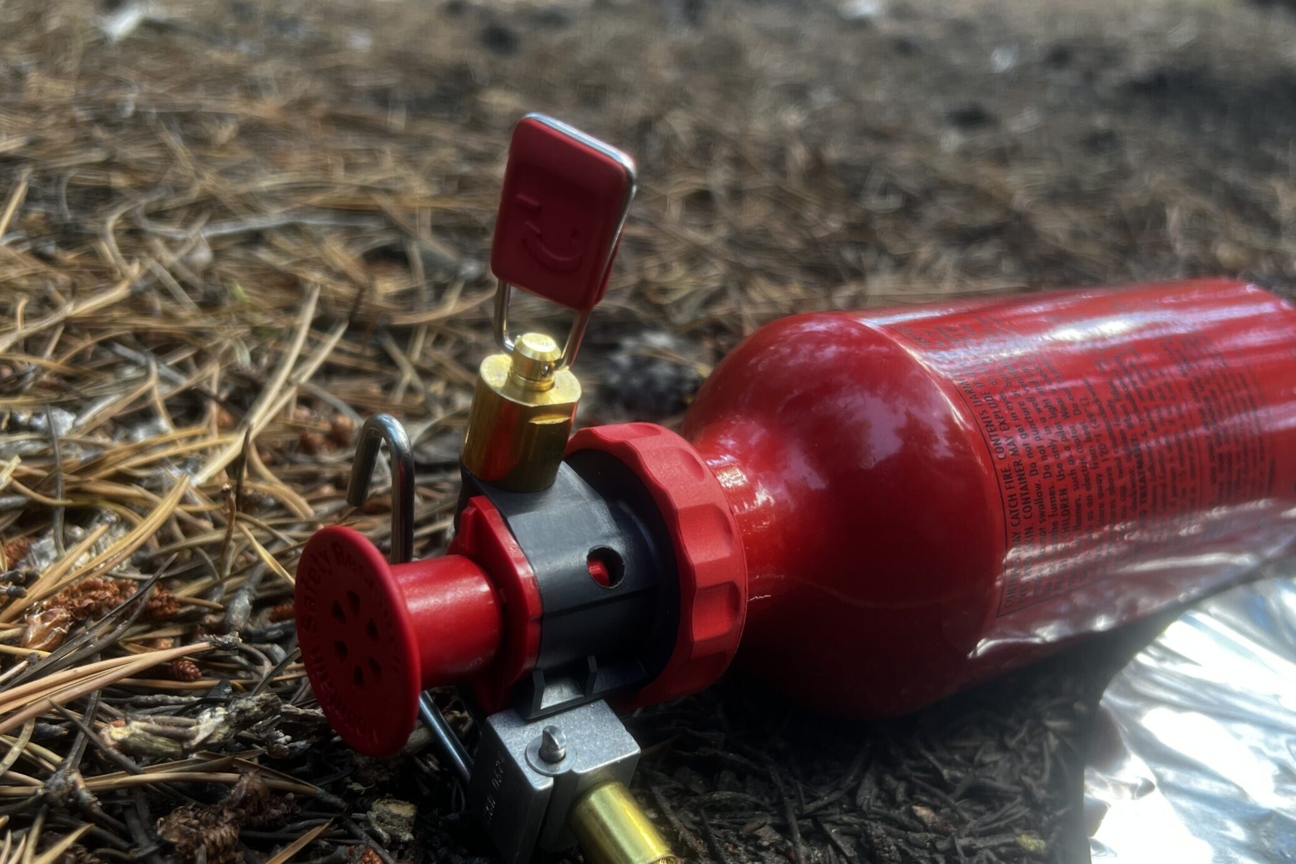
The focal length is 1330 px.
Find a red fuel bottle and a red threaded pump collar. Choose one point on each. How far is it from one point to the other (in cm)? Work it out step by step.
Red fuel bottle: pixel (865, 512), depth ≈ 25.9 cm
Red threaded pump collar: pixel (692, 554), depth ≈ 24.0 cm
Difference across the image ≈ 3.5 cm
Depth difference = 25.9 - 24.0 = 1.9 cm
Distance = √(difference across the image² + depth difference²) = √(3.5² + 1.9²) = 4.0 cm
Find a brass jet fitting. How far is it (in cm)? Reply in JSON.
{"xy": [521, 415], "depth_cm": 23.2}
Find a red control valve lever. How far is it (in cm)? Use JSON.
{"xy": [558, 221], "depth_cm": 22.9}
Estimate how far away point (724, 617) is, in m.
0.245
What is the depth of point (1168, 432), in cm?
28.8
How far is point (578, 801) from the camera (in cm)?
23.6
